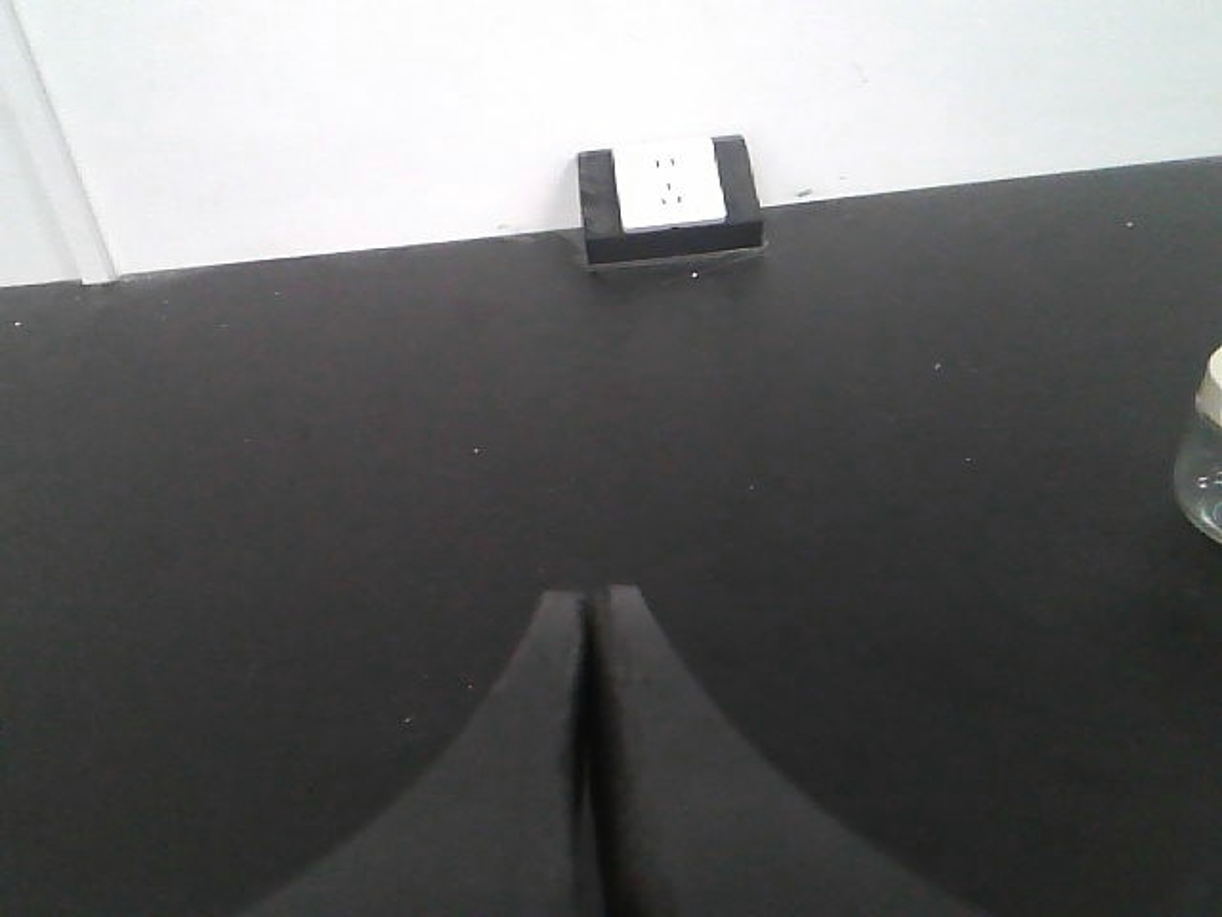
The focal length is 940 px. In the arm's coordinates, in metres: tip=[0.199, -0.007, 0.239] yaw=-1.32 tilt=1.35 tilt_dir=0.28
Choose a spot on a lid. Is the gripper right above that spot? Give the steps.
Lid: at (1211, 386)
Where the gripper would land: below the image
Gap right in the image: about 0.259 m
Gap up in the image: about 0.262 m
Image right, in the arm's axes = (cos(yaw), sin(yaw)) = (cos(-1.32), sin(-1.32)) = (0.248, -0.969)
Image up, in the arm's axes = (-sin(yaw), cos(yaw)) = (0.969, 0.248)
Move = gap right * image right + gap up * image up = 0.259 * (0.248, -0.969) + 0.262 * (0.969, 0.248) = (0.318, -0.186) m
Goal = tip + move = (0.199, -0.007) + (0.318, -0.186) = (0.517, -0.193) m
Length of the move = sqrt(0.318^2 + (-0.186)^2) = 0.368 m
Lined up (within 0.02 m)? 0.368 >= 0.02, so no
